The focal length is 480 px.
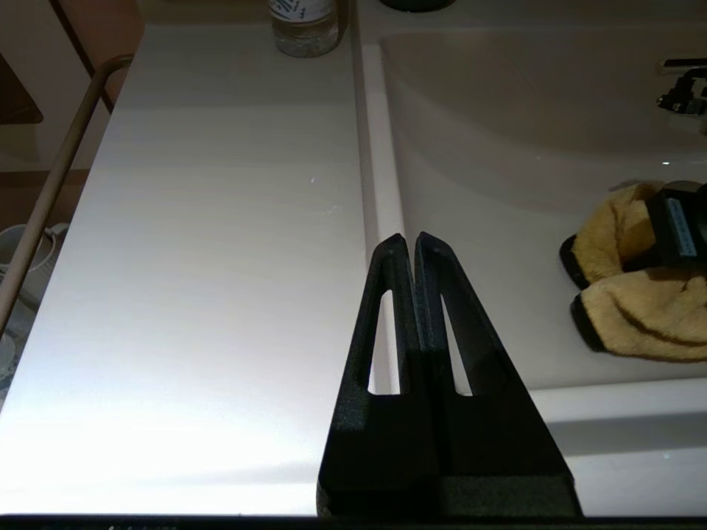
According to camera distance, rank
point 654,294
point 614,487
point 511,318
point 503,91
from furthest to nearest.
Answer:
1. point 503,91
2. point 511,318
3. point 654,294
4. point 614,487

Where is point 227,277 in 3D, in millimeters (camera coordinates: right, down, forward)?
(-84, 8, 323)

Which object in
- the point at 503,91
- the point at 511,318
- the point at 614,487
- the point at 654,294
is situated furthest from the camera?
the point at 503,91

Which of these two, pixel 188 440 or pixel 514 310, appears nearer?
pixel 188 440

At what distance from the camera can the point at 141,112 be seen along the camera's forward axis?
428 mm

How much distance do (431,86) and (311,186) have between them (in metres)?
0.159

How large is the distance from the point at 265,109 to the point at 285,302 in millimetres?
211

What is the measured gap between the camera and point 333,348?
29.1 centimetres

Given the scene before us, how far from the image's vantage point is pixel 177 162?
0.391 metres

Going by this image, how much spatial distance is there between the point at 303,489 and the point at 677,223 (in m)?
0.263

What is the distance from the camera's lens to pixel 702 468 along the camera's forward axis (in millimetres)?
246

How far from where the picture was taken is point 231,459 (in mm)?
249

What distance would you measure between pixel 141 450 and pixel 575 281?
0.336 m

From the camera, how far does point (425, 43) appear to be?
1.375ft

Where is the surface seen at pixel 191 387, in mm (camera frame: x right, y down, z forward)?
(-93, 70, 275)

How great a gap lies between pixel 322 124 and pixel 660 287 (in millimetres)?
294

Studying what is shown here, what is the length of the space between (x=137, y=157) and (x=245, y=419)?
244 millimetres

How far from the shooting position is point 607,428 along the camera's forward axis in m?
0.226

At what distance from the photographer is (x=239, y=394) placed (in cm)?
27.2

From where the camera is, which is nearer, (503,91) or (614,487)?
(614,487)

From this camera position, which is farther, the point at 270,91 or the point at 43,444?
the point at 270,91

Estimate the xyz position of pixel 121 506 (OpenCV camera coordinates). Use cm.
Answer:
(-11.5, 12.0, 23.6)

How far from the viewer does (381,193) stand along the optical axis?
0.978 ft
